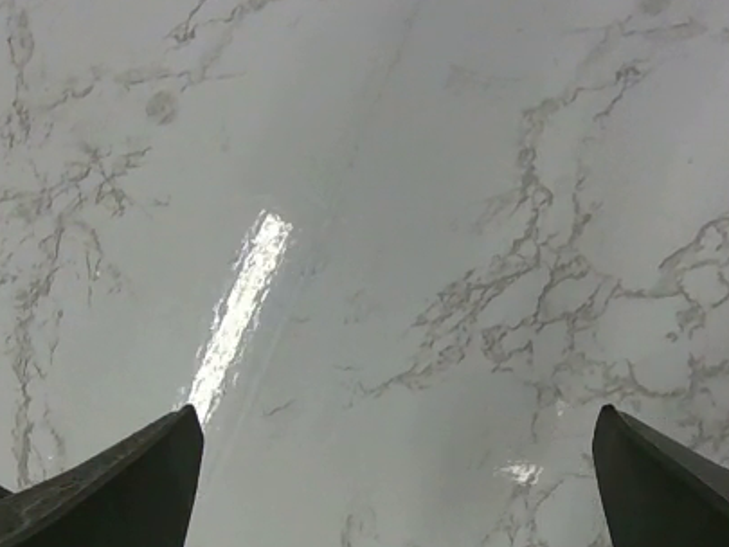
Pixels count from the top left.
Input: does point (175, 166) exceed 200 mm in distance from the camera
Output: Yes
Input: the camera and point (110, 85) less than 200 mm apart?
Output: No
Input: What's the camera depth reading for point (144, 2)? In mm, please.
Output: Around 294 mm
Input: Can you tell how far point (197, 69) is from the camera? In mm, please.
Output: Around 289 mm
